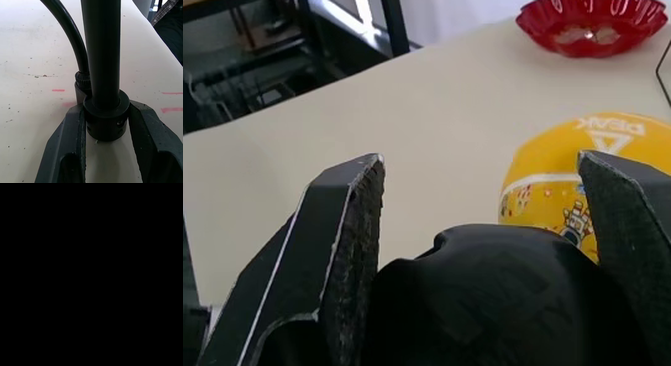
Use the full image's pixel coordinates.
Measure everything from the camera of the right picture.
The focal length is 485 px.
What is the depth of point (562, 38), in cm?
79.4
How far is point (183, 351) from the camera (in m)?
0.304
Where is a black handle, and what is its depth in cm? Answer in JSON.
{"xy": [494, 329], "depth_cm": 6.7}
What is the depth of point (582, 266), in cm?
8.0
